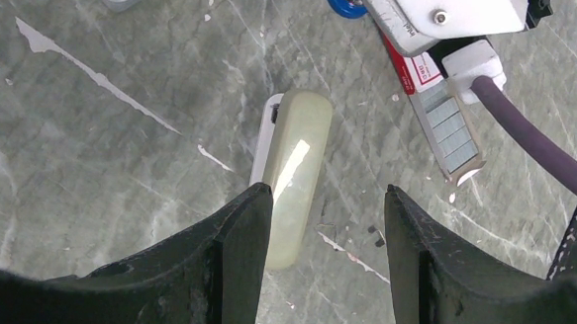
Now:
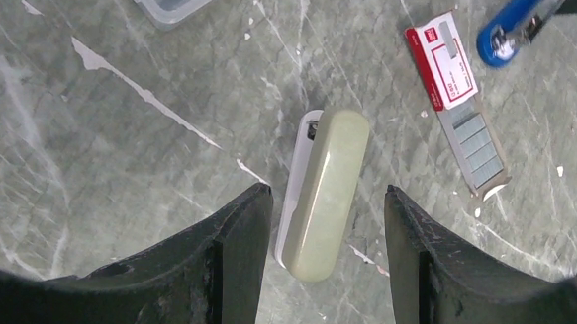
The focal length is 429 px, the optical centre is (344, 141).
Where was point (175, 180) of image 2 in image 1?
[132, 167]
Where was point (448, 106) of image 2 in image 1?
[420, 89]
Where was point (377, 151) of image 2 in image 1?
[346, 136]
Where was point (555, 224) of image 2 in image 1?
[532, 209]
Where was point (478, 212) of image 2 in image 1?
[453, 198]
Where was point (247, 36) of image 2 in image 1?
[207, 17]
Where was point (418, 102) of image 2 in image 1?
[388, 85]
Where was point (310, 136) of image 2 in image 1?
[272, 120]
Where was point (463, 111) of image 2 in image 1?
[436, 94]
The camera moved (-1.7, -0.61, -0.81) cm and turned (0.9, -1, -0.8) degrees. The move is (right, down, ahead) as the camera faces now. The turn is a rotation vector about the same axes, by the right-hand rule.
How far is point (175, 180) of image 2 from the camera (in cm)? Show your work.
In image 1: (132, 167)
Lens distortion: small
Without the rotation = (132, 167) rotated by (-0.9, 1, 0.8) degrees = (141, 171)
Parallax in x = 141 − 175 = -34 px
Pixels from centre = 141 − 344 = -203 px
Depth = (focal length × move right − pixels from centre × move ahead) ÷ parallax = (429 × (-1.7) − (-203) × (-0.81)) ÷ (-34) = (-729.3 − 164.43) ÷ (-34) = -893.73 ÷ (-34) = 26.3 cm
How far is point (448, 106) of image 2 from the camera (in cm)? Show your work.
In image 1: (420, 89)
Lens distortion: small
Without the rotation = (420, 89) rotated by (-0.9, 1, 0.8) degrees = (428, 97)
Parallax in x = 428 − 448 = -20 px
Pixels from centre = 428 − 344 = 84 px
Depth = (focal length × move right − pixels from centre × move ahead) ÷ parallax = (429 × (-1.7) − 84 × (-0.81)) ÷ (-20) = (-729.3 − (-68.04)) ÷ (-20) = -661.26 ÷ (-20) = 33.1 cm
